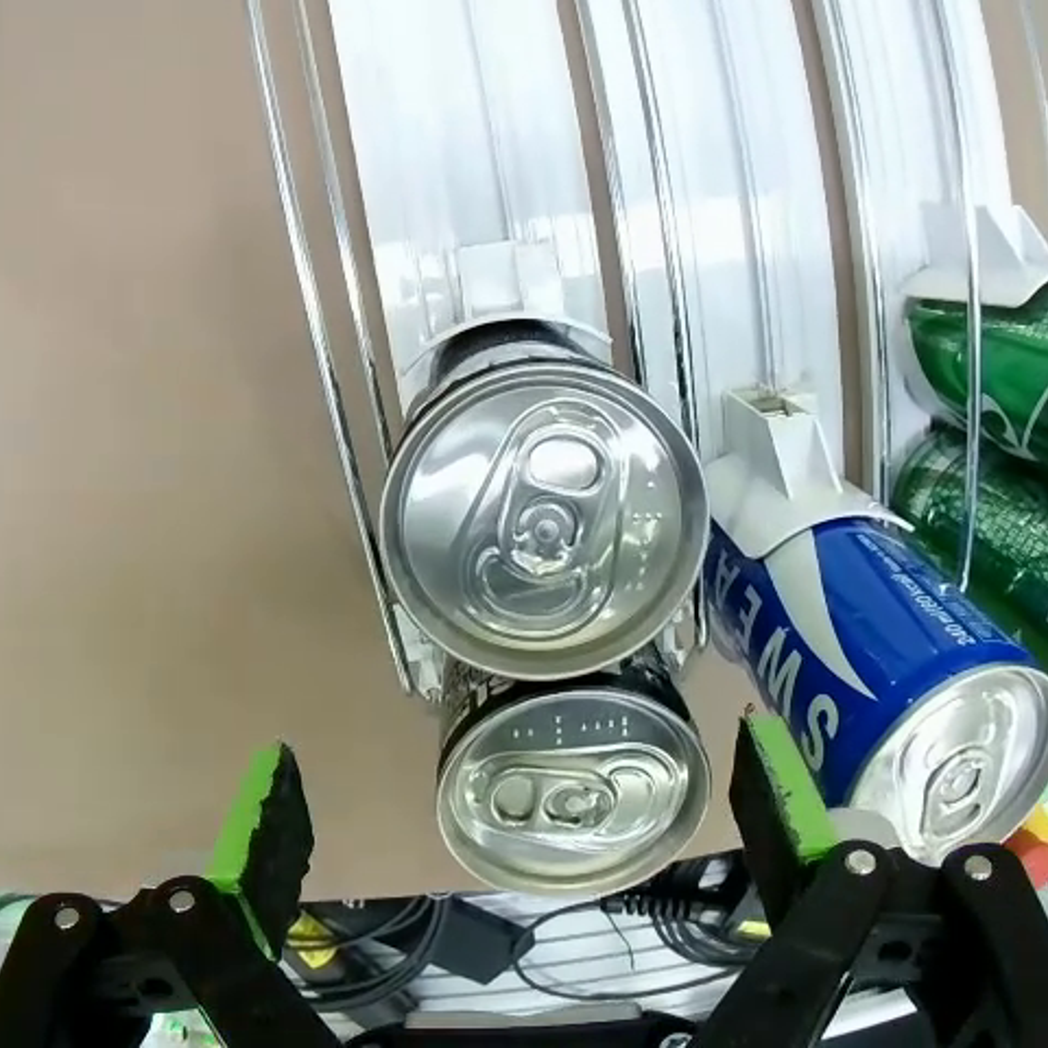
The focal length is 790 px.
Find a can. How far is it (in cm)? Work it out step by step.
Location: (573, 780)
Endpoints: (439, 782), (707, 764)
Apparent size = √((707 - 439)² + (782 - 764)²) = 269 px
True size ≈ 5.0 cm
Distance from the camera = focal length × true size / apparent size = 790 × 5.0 / 269 = 14.7 cm
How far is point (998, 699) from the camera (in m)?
0.11
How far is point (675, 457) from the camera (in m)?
0.12
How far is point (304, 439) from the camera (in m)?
0.24
